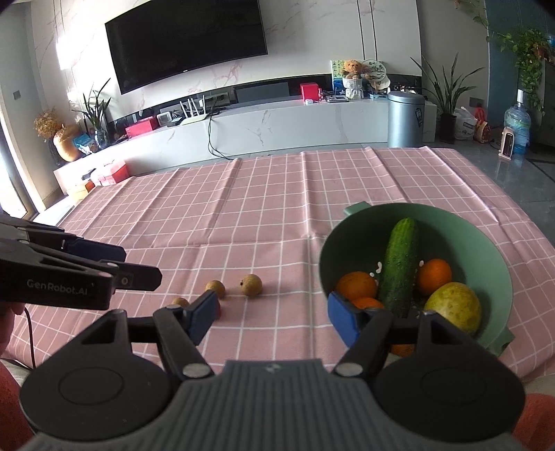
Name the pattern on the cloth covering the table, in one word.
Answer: Checked
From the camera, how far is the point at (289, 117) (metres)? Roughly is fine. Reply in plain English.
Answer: Somewhere near 1.6 meters.
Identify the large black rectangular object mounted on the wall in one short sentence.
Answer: It is a television.
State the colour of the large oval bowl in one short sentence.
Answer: The large oval bowl is green.
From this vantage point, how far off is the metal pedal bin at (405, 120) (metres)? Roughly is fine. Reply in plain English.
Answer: That's 1.3 meters.
